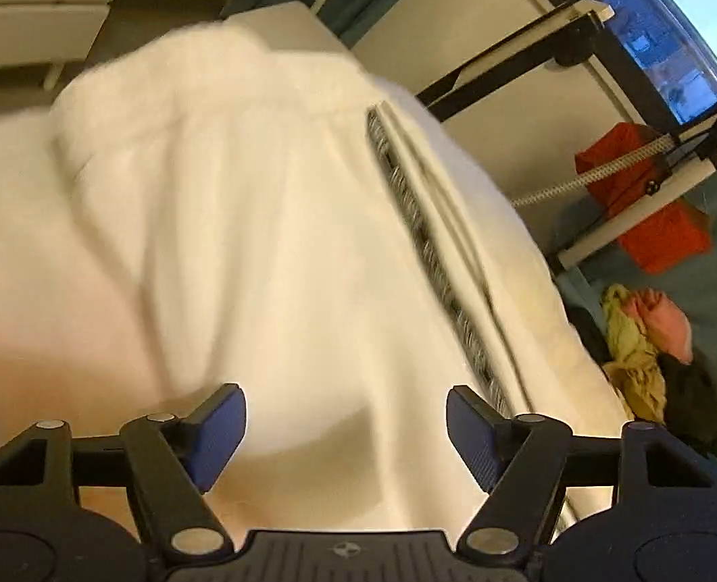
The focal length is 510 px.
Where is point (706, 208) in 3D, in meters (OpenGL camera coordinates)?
(1.025, 0.232, -1.214)

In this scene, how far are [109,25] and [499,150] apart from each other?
4.183 ft

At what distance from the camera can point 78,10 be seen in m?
0.780

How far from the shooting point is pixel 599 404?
19.60 inches

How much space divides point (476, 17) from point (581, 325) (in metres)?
1.018

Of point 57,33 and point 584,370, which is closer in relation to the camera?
point 584,370

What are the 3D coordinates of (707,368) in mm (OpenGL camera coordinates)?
(1141, -262, -1348)

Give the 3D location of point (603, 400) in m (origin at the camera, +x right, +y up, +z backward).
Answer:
(0.275, -0.124, -0.511)

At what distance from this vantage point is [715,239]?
4.050ft

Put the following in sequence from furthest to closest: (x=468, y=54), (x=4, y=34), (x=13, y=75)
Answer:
(x=468, y=54) > (x=13, y=75) > (x=4, y=34)

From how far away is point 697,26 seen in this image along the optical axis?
1195mm

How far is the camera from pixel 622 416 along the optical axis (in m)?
0.523

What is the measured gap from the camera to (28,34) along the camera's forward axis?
738 mm

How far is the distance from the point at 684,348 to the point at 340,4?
1.518 m

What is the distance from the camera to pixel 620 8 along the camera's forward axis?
1.310 m

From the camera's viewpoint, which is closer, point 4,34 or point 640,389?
point 4,34

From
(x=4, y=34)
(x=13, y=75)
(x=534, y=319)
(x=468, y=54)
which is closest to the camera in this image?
(x=534, y=319)

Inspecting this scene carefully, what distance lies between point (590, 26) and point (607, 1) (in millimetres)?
925

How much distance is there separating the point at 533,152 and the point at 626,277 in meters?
0.484

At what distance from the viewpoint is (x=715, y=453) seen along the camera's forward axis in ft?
3.593

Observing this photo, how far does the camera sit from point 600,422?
47.8 centimetres

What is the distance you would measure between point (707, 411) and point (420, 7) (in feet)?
5.034
